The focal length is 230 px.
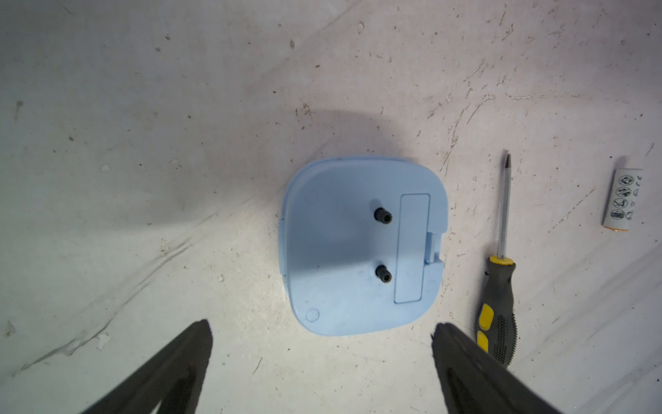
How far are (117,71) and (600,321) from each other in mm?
429

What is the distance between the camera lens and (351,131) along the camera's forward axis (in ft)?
0.48

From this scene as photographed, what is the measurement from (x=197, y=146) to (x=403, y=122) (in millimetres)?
126

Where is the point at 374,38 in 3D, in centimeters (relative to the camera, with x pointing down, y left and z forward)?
(-9.2, -2.9, 13.8)

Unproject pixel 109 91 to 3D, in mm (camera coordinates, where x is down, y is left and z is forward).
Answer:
(-54, 110, 118)

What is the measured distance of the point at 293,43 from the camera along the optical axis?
130 millimetres

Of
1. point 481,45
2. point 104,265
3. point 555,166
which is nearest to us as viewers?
point 104,265

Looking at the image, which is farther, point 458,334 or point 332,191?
point 332,191

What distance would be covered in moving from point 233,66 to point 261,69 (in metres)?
0.01

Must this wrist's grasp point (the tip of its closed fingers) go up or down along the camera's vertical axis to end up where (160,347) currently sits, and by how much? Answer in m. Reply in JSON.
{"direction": "down", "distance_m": 0.034}

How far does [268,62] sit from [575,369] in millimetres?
382

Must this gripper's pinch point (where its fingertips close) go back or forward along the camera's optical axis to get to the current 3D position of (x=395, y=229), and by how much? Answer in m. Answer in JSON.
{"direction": "forward", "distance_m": 0.027}

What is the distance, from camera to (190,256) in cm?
14.1

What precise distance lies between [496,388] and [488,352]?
154 mm

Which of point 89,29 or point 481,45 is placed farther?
point 481,45

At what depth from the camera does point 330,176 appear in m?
0.11

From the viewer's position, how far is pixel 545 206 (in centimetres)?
18.9

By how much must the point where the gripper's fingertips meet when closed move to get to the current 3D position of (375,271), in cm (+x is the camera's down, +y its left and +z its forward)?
(-1.7, -2.7, 2.8)

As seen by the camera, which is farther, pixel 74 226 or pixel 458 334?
pixel 74 226

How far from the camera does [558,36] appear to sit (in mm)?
163

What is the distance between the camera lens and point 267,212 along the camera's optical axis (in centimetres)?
14.5

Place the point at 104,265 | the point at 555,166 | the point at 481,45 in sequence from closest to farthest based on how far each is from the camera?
1. the point at 104,265
2. the point at 481,45
3. the point at 555,166

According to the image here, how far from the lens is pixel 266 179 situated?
0.14 m

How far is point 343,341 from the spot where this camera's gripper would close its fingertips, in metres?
0.09

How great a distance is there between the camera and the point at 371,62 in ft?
0.46

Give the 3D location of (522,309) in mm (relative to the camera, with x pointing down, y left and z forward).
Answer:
(87, -175, 205)

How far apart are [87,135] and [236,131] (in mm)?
73
